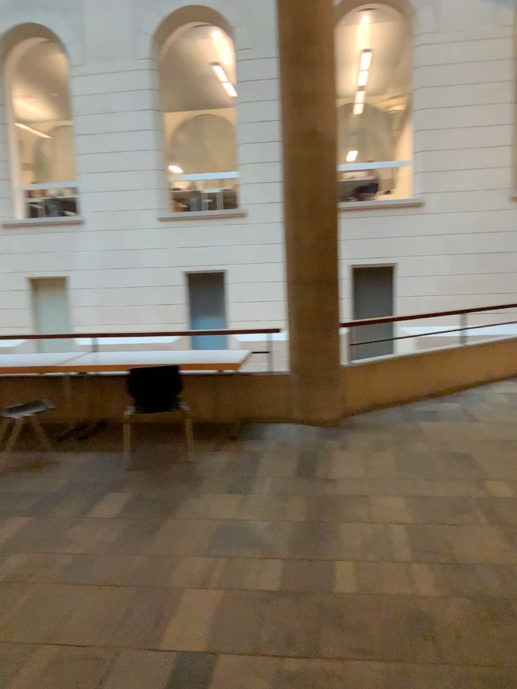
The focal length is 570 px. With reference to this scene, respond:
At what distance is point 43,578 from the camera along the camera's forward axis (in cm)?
291

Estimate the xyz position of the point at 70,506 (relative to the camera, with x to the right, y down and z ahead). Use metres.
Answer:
(-1.26, 1.09, 3.81)

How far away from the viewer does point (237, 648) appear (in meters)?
2.33

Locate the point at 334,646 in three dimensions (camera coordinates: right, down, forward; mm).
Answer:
(300, 1227, 2311)

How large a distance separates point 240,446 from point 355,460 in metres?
1.04

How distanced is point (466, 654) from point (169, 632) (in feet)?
3.97

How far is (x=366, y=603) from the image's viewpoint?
2.59 meters

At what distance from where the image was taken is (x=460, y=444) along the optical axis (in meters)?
4.66

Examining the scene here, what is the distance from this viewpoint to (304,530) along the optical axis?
10.9 feet

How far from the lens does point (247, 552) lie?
3105mm

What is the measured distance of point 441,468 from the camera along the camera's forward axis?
164 inches

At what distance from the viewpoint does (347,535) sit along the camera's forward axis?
3.24 meters

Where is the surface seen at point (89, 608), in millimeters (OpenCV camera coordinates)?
(-789, 1229, 2643)

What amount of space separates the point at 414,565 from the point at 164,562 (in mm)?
1294

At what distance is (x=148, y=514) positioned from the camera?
3.64m
